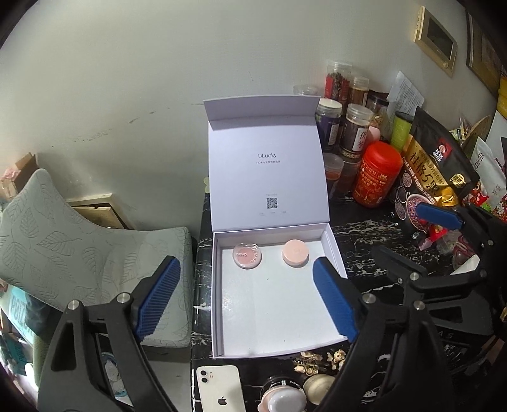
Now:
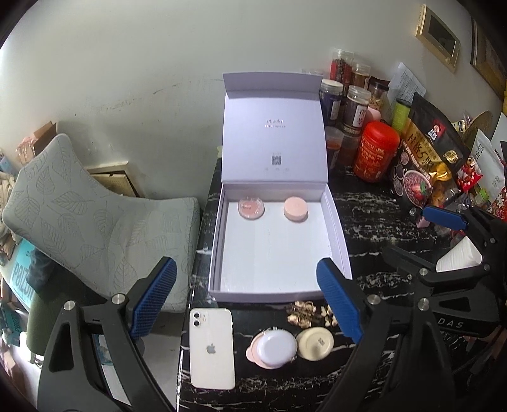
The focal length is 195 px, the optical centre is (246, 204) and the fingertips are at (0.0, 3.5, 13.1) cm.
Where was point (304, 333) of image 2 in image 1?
[312, 383]
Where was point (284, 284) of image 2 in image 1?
[289, 336]
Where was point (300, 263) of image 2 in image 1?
[303, 312]
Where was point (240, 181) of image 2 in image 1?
[233, 230]
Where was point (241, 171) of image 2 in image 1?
[233, 218]
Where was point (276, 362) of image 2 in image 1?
out of view
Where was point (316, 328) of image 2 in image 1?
[323, 376]
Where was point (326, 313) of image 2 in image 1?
[332, 359]
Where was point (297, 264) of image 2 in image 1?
[301, 314]
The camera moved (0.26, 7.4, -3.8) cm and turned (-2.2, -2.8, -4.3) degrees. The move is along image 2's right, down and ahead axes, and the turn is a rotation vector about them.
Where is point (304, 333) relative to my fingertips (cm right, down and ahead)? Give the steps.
Same point in image 1: (312, 383)
Lens distortion: too large to triangulate
Depth by eye ≈ 21.5 cm
Right of the camera ≈ 8.0 cm
Down from the camera ≈ 17.7 cm
From the fingertips = (right, down, depth) - fingertips = (8.0, 17.7, 21.5) - (0.0, 3.5, 13.1) = (8.0, 14.2, 8.4) cm
Between the fingers? no
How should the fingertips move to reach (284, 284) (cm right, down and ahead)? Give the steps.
Same point in image 1: (289, 336)
Lens distortion: too large to triangulate
Depth by eye ≈ 29.9 cm
Right of the camera ≈ 6.3 cm
Down from the camera ≈ 13.3 cm
From the fingertips = (right, down, depth) - fingertips = (6.3, 13.3, 29.9) - (0.0, 3.5, 13.1) = (6.3, 9.8, 16.8) cm
Between the fingers? no
